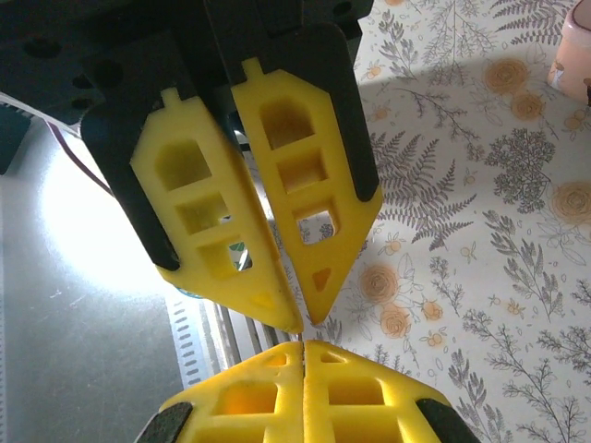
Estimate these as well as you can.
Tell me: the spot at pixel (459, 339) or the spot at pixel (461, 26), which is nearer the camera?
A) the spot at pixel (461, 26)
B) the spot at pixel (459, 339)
B) the spot at pixel (459, 339)

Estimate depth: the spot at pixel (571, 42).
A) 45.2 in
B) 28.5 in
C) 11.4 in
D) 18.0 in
C) 11.4 in

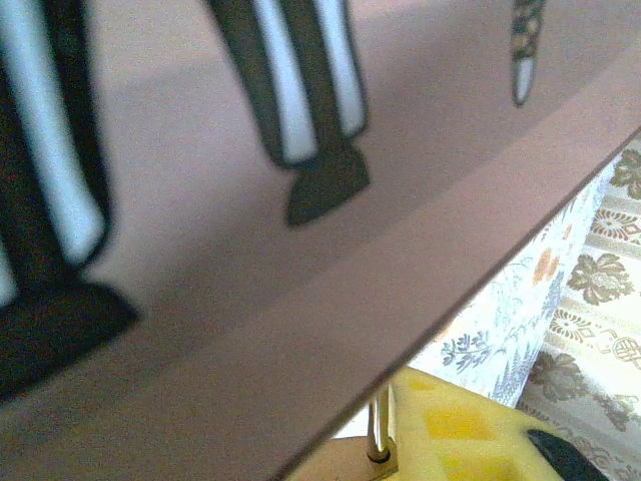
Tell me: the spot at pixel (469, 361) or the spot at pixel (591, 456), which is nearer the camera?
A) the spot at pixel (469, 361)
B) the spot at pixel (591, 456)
A) the spot at pixel (469, 361)

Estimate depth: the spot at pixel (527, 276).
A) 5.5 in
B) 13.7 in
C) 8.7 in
B) 13.7 in

